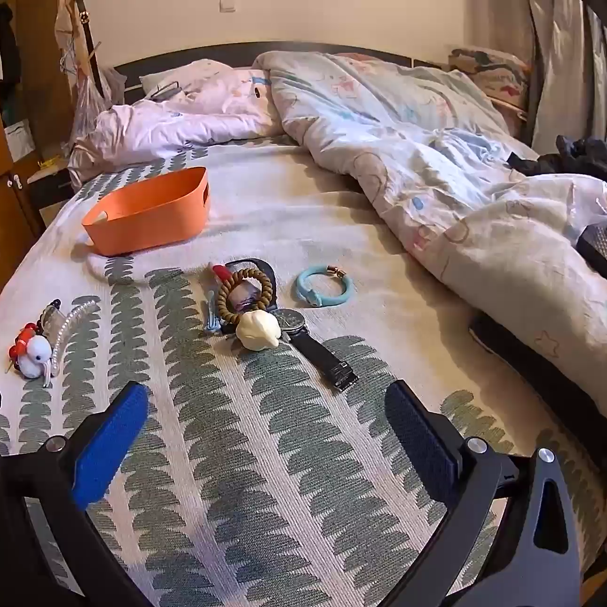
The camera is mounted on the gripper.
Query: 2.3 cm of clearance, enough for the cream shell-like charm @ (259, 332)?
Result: nope
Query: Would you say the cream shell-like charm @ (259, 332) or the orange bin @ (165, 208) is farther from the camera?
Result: orange bin
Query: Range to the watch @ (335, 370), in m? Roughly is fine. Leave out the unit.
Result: 0.22
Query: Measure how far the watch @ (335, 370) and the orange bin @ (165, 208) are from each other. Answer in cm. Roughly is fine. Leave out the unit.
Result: 29
